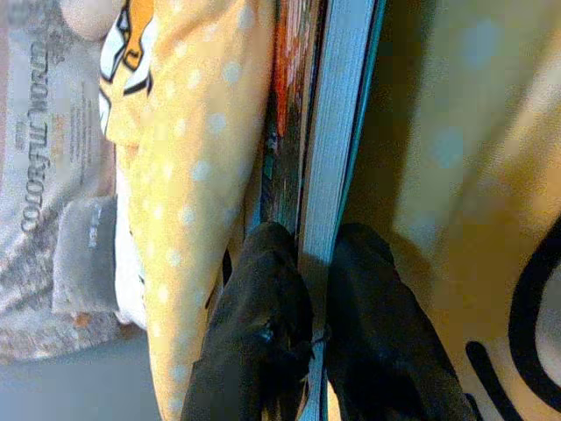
sensor-to-spot at pixel (273,260) distance (cm)	7.1
farther from viewpoint the spot at pixel (173,324) vs the spot at pixel (387,314)	spot at pixel (173,324)
depth of the spot at pixel (189,274) (cm)	21.3
the spot at pixel (435,341) camera distance (cm)	6.3
estimated 3D distance, the spot at pixel (162,353) to the spot at pixel (173,324) (cm)	2.3
the spot at pixel (162,353) depth beyond the spot at pixel (275,115) (cm)	5.9
